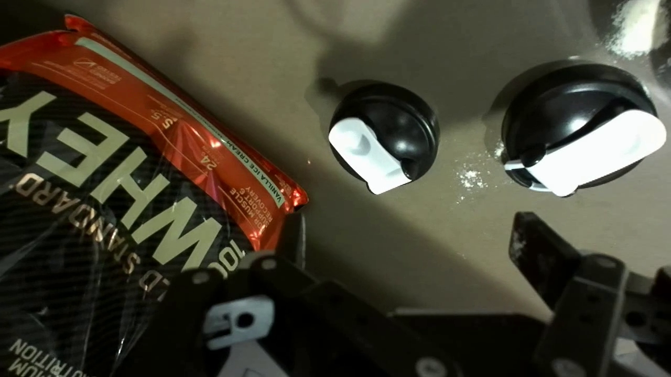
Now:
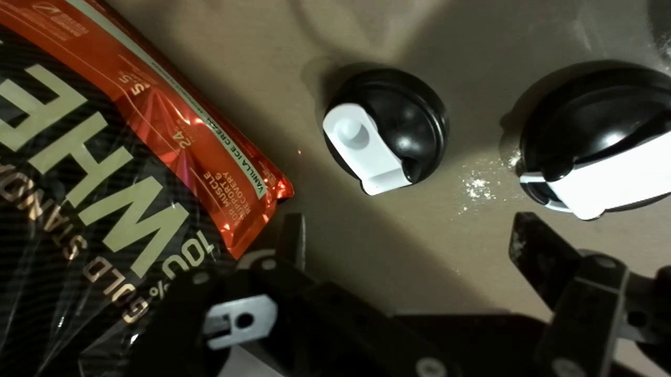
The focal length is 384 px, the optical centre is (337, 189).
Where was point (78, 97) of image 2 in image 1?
[121, 136]
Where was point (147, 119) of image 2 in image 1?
[178, 148]
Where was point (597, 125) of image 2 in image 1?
[561, 116]
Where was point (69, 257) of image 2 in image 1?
[128, 272]
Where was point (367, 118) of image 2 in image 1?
[366, 128]
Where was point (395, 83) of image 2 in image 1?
[388, 96]
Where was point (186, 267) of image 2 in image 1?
[225, 272]
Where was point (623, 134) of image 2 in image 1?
[583, 121]
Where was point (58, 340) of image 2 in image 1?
[127, 343]
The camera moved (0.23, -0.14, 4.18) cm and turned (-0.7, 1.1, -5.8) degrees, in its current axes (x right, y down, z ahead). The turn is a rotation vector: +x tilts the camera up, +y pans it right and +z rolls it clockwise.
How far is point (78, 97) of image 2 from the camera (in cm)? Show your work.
Match in image 1: (121, 136)
Lens distortion: small
With the camera's turn undone = (121, 136) rotated by (0.7, -1.1, 5.8) degrees = (118, 108)
Parallax in x = 118 - 78 = 40 px
Pixels from centre = 118 - 337 = -219 px
Depth = (focal length * move right - pixels from centre * move ahead) / parallax = (384 * 0.23 - (-219) * 4.18) / 40 = (88.32 - (-915.42)) / 40 = 1003.74 / 40 = 25.1 cm
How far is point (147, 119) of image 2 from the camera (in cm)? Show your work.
Match in image 1: (178, 148)
Lens distortion: small
With the camera's turn undone = (178, 148) rotated by (0.7, -1.1, 5.8) degrees = (174, 127)
Parallax in x = 174 - 147 = 27 px
Pixels from centre = 174 - 337 = -163 px
Depth = (focal length * move right - pixels from centre * move ahead) / parallax = (384 * 0.23 - (-163) * 4.18) / 27 = (88.32 - (-681.34)) / 27 = 769.66 / 27 = 28.5 cm
